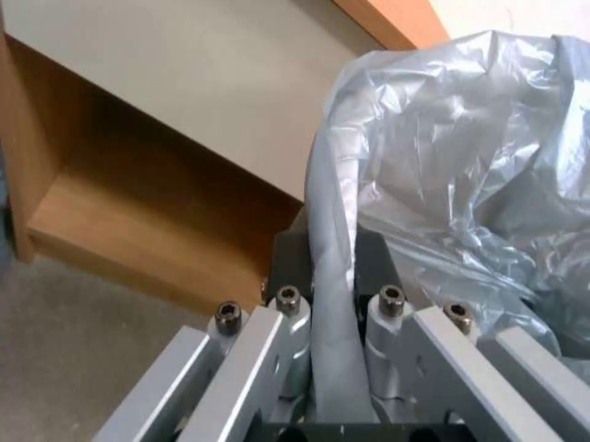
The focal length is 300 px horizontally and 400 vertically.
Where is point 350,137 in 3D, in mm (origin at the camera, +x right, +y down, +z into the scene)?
(23, -26, 127)

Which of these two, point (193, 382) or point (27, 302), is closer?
point (193, 382)

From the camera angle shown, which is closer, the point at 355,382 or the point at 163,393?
the point at 163,393

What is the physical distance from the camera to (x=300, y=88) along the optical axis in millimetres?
249

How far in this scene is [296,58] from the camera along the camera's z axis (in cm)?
23.3

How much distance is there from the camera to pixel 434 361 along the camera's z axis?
74 mm

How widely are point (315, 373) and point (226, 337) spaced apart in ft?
0.10

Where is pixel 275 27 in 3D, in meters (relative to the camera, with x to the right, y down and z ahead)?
(-0.015, -0.107, 0.219)

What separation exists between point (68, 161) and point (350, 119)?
1.530ft

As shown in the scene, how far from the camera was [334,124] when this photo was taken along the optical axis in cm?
13.1

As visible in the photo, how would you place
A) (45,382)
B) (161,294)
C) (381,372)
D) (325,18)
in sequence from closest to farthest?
1. (381,372)
2. (325,18)
3. (45,382)
4. (161,294)

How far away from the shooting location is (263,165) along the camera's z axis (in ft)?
0.99

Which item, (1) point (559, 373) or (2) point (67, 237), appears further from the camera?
(2) point (67, 237)

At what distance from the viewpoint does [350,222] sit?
0.11 metres

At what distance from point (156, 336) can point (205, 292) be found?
92 mm

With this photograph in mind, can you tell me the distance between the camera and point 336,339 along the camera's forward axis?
96mm

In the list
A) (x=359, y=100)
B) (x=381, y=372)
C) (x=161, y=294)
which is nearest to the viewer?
(x=381, y=372)

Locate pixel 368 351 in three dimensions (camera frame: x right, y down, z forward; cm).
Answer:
(2.2, 3.0, 9.2)

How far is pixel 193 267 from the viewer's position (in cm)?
46.6

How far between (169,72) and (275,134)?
9.7 centimetres

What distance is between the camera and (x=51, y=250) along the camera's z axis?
409mm

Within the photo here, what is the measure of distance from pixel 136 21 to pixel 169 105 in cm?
5.6

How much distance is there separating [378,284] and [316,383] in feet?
0.10
